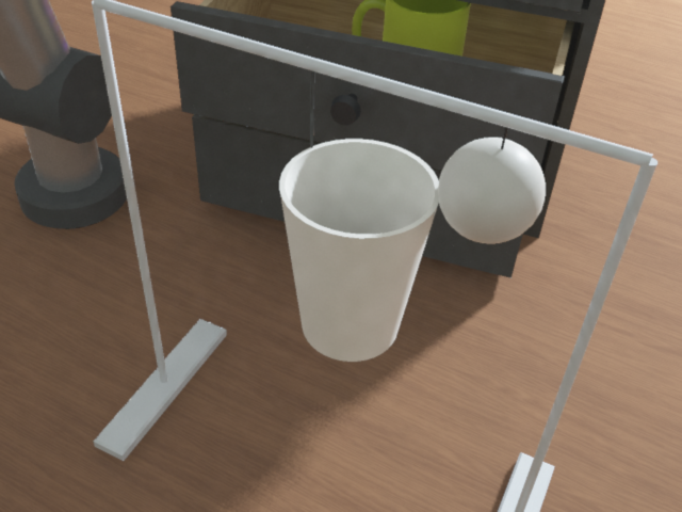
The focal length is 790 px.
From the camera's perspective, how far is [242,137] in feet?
2.686

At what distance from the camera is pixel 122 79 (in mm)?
1115

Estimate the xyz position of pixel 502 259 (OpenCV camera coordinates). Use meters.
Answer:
(0.167, 0.004, 0.813)

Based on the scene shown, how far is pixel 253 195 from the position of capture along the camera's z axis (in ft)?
2.846

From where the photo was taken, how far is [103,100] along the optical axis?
82.9 cm

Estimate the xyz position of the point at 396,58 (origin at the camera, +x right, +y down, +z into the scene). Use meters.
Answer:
(0.048, -0.171, 0.682)

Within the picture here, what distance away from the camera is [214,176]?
0.867 meters

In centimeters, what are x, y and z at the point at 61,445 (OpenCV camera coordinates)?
(-23.9, 16.1, 67.2)

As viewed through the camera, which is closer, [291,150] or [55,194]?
[291,150]

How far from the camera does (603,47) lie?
4.084 ft

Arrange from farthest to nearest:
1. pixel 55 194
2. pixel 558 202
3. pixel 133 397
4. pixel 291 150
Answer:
1. pixel 558 202
2. pixel 55 194
3. pixel 291 150
4. pixel 133 397

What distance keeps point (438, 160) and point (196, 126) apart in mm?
264

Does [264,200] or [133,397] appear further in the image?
[264,200]

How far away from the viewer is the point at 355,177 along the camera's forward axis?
48.3cm

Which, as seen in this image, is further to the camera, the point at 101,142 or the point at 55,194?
the point at 101,142

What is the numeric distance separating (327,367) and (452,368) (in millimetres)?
119

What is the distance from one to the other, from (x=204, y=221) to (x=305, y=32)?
284 millimetres

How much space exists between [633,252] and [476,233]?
540mm

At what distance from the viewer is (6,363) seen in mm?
735

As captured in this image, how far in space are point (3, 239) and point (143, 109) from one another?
28.8 centimetres

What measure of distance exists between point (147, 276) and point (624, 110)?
2.523 feet

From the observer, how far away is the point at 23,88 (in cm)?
77.2

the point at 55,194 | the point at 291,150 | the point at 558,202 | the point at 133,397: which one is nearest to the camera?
the point at 133,397
